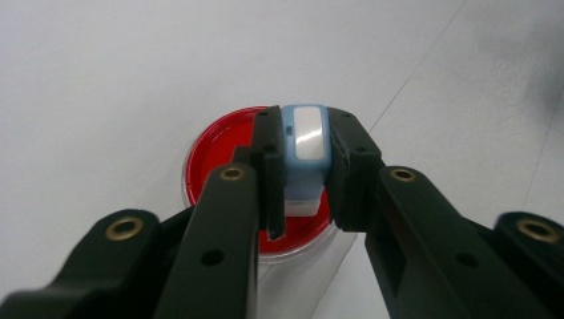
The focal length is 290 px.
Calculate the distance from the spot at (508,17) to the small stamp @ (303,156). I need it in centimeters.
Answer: 26.6 centimeters
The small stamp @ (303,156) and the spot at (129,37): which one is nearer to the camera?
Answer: the small stamp @ (303,156)
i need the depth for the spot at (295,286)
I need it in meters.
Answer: 0.127 meters
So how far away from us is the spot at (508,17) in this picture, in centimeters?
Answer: 24.3 centimeters
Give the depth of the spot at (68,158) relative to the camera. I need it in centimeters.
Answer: 14.3 centimeters
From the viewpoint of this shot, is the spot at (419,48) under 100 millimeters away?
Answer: no
